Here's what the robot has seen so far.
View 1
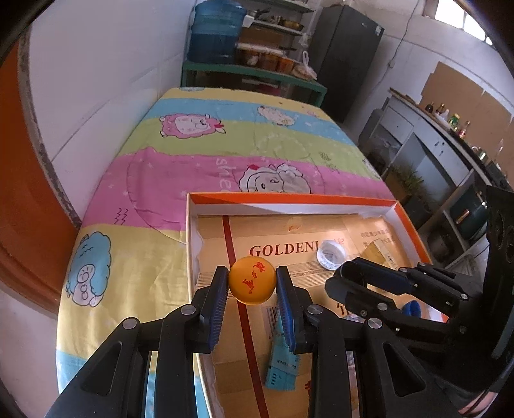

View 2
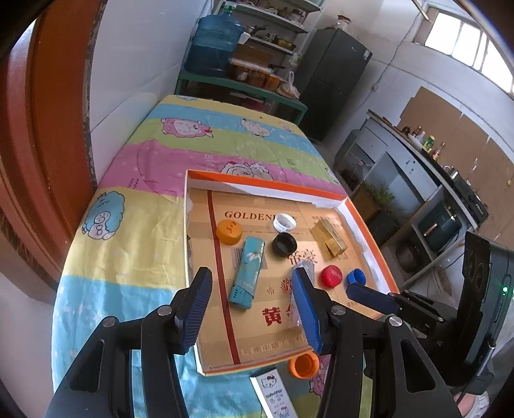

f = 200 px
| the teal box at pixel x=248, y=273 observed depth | 194 mm |
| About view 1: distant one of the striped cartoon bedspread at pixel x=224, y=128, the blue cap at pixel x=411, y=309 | the striped cartoon bedspread |
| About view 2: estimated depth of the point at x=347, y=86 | 1717 mm |
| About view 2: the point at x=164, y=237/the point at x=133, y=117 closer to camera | the point at x=164, y=237 |
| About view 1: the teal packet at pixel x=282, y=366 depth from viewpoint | 111 mm |
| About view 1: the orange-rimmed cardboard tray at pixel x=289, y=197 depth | 197 mm |
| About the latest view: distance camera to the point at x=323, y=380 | 152 mm |
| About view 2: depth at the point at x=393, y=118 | 1457 mm |
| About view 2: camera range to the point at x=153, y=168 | 266 mm |
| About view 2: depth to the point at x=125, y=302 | 141 mm |
